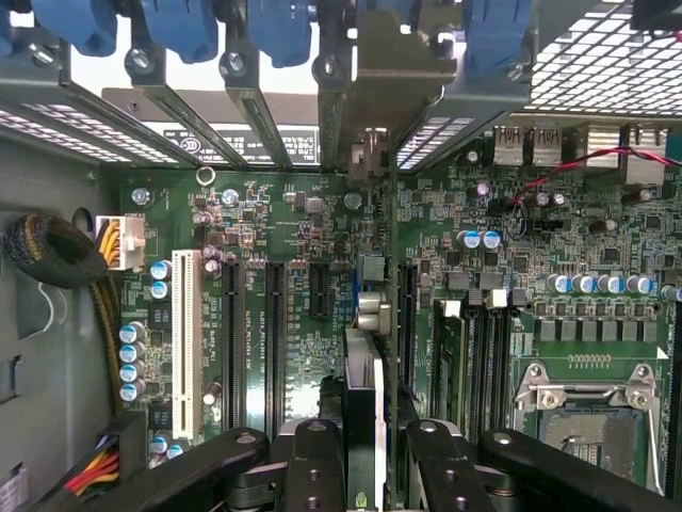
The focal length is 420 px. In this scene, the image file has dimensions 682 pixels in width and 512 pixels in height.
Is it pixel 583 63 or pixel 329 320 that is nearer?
pixel 583 63

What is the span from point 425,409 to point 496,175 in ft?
0.390

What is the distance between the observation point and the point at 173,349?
0.628 ft

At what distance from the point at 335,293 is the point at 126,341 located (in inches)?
3.92

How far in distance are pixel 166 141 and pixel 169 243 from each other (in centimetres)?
6.3

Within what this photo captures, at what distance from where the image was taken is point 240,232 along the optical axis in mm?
200

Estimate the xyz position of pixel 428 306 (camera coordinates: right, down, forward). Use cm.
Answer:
(4.3, 2.2, 20.4)

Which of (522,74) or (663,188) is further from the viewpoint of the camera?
(663,188)

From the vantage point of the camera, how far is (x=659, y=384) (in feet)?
0.691

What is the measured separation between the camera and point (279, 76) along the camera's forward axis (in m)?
0.092

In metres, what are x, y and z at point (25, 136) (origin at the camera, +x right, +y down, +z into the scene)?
(-0.102, -0.040, 0.134)

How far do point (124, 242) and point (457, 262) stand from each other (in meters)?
0.151

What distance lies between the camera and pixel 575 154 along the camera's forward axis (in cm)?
18.4

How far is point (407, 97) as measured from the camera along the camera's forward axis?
0.101 metres

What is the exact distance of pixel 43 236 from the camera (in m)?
0.139

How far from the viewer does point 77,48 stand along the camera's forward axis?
0.274 feet

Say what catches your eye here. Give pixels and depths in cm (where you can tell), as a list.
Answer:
- gpu (364, 372)
- green motherboard (278, 213): 20.0 cm
